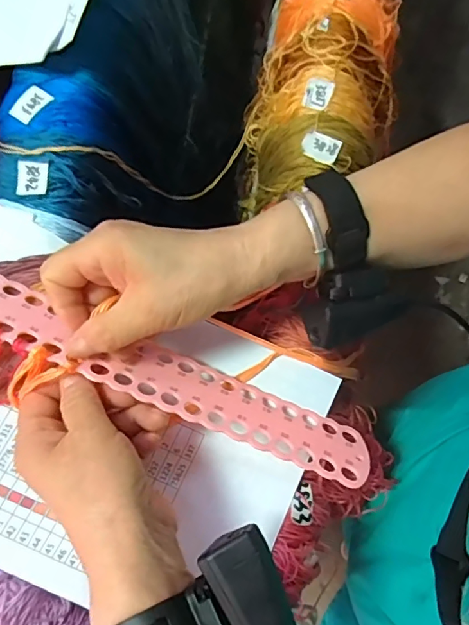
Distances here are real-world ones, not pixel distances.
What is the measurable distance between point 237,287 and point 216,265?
0.063ft

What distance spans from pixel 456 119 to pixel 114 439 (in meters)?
2.039

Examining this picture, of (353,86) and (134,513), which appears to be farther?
(353,86)

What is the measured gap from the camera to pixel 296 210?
1.035ft

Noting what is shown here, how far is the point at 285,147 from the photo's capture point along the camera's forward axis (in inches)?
17.91

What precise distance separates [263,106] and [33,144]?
23.7 cm

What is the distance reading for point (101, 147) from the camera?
410 mm

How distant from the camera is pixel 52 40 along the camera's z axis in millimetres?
394

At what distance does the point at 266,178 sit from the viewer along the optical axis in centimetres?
48.6

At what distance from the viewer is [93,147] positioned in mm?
404

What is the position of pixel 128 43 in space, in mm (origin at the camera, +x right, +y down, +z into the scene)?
(-84, -212, 441)

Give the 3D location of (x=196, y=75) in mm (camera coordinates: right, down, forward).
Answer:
(-40, -254, 593)

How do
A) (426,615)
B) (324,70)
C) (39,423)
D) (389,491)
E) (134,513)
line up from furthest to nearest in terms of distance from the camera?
(324,70), (389,491), (426,615), (39,423), (134,513)

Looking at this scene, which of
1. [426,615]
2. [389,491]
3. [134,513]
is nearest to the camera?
[134,513]

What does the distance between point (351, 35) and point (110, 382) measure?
1.270 feet

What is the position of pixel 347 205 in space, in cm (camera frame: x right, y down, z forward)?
(6.9, -6.2, 31.5)

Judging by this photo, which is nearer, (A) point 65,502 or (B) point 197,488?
(A) point 65,502

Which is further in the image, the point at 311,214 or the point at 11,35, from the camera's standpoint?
the point at 11,35

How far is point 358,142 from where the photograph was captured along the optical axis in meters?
0.459

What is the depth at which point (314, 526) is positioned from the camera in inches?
13.49

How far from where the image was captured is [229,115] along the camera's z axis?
2.445ft

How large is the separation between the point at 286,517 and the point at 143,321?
0.170m

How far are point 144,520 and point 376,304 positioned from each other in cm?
19.5
